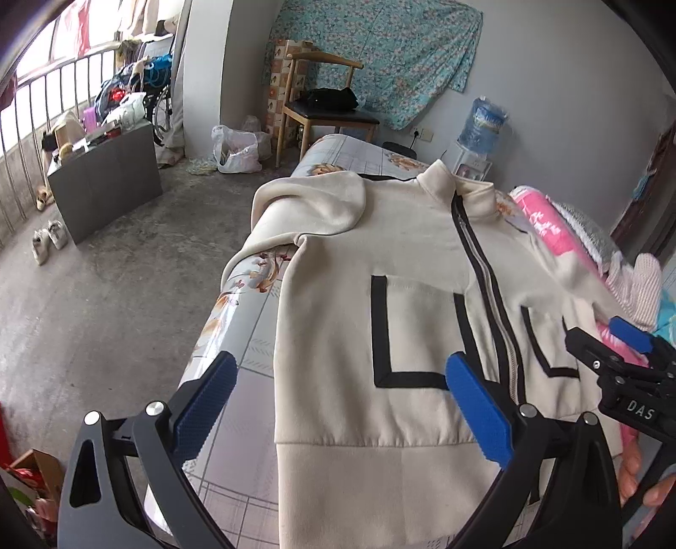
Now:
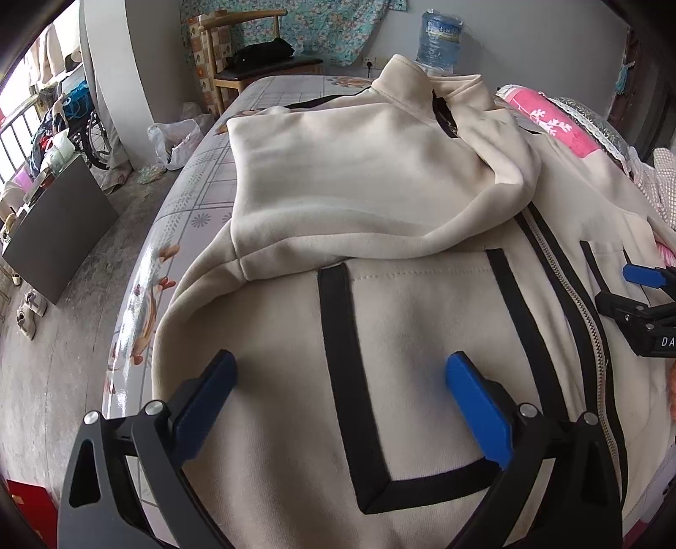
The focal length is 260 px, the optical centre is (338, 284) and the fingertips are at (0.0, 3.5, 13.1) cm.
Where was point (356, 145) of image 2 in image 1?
[398, 218]
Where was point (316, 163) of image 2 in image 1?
[377, 226]
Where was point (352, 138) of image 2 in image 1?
[397, 213]
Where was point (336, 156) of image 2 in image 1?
[385, 223]
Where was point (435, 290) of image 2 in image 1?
[424, 299]
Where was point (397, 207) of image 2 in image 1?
[413, 263]
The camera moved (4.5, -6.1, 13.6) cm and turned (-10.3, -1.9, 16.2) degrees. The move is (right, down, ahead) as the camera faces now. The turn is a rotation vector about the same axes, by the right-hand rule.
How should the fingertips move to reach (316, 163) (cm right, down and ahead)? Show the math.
In image 1: (377, 226)
Lens distortion: small
Corrected for the turn = (377, 226) rotated by (10.3, 1.9, -16.2) degrees = (363, 164)
Parallax in x = 363 - 316 = 47 px
Pixels from centre = 363 - 338 = 25 px
Depth = (focal length * move right - pixels from centre * move ahead) / parallax = (260 * 4.5 - 25 * 13.6) / 47 = (1170 - 340) / 47 = 830 / 47 = 17.7 cm
Right of the camera ≈ -1.7 cm
Down from the camera ≈ -8.9 cm
Offset = (right, down, depth) - fingertips = (-1.7, -8.9, 17.7) - (0.0, 3.5, 13.1) = (-1.7, -12.4, 4.6) cm
Between the fingers? no
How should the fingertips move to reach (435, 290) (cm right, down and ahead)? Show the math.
In image 1: (424, 299)
Lens distortion: small
Corrected for the turn = (424, 299) rotated by (10.3, 1.9, -16.2) degrees = (429, 226)
Parallax in y = 226 - 290 = -64 px
Pixels from centre = 226 - 284 = -58 px
Depth = (focal length * move down - pixels from centre * move ahead) / parallax = (260 * (-6.1) - (-58) * 13.6) / (-64) = (-1586 - (-788.8)) / (-64) = -797.2 / (-64) = 12.5 cm
Right of the camera ≈ 4.9 cm
Down from the camera ≈ 0.3 cm
Offset = (right, down, depth) - fingertips = (4.9, 0.3, 12.5) - (0.0, 3.5, 13.1) = (4.9, -3.2, -0.6) cm
Between the fingers? no
